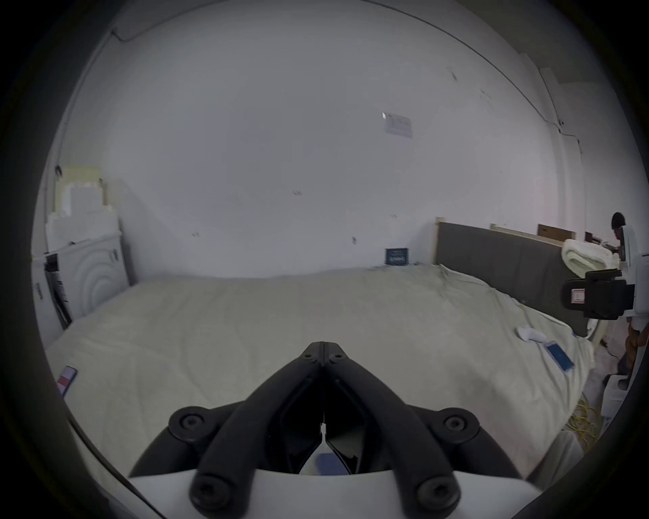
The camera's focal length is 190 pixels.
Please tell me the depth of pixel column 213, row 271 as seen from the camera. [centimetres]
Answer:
Roughly 106.9 cm from the viewpoint.
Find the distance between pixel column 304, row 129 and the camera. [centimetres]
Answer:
I'd estimate 95.2 cm.
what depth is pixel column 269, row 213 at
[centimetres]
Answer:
Depth: 104.7 cm.
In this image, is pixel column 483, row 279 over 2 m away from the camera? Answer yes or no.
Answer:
No.
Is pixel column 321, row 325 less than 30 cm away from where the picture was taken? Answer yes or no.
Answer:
No.
